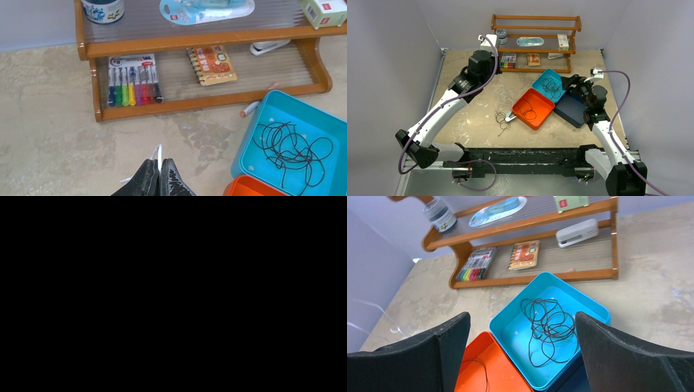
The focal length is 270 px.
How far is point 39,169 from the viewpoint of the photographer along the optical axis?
0.469m

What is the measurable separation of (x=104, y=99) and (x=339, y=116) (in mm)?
494

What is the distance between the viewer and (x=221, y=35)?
1.474 feet

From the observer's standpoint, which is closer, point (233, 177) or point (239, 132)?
point (233, 177)

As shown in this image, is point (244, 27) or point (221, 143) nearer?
point (244, 27)

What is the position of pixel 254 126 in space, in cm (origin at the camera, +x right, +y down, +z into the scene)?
(14.5, 5.2, 48.7)

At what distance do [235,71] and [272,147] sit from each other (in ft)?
0.597

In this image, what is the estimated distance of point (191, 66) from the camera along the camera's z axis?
0.605 metres

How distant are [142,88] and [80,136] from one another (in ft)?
0.490

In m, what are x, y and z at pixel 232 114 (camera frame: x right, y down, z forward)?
(0.120, 0.034, 0.558)

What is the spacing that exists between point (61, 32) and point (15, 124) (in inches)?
8.52

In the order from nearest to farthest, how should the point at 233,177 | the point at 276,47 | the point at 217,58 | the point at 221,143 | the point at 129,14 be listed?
the point at 129,14, the point at 233,177, the point at 221,143, the point at 217,58, the point at 276,47

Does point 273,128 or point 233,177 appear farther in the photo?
point 273,128

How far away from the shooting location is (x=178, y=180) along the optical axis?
0.105 metres

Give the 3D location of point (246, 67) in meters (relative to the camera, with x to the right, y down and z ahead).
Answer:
(0.165, -0.068, 0.618)

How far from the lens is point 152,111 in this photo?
519 mm

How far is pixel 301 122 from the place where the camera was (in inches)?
22.01

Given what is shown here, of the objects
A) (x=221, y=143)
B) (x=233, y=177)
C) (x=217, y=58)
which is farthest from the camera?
(x=217, y=58)

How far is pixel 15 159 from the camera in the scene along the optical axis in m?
0.475

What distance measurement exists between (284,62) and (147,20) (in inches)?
13.93

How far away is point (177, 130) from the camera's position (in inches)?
20.86

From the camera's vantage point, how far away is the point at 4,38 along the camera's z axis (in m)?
0.572

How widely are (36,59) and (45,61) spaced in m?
0.020
